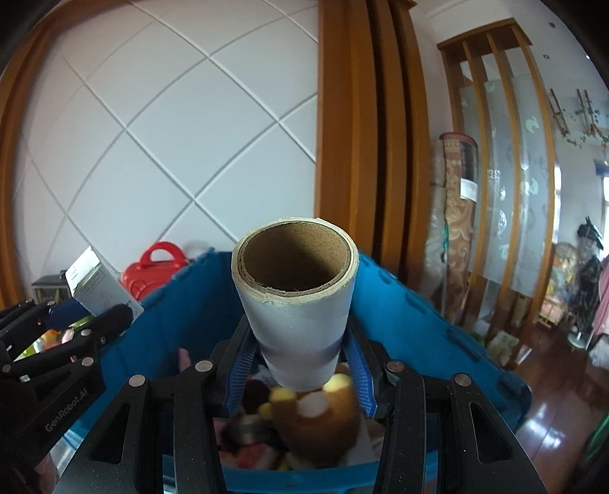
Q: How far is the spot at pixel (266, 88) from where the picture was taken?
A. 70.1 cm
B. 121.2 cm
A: A
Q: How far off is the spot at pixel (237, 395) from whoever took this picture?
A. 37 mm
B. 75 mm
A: B
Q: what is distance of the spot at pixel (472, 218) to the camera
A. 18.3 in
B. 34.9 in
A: B
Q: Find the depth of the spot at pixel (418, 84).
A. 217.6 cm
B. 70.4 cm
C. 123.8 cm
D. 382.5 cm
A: B
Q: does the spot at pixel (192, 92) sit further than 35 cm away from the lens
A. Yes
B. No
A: A
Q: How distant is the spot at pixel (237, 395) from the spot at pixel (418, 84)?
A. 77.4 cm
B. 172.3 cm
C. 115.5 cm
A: C
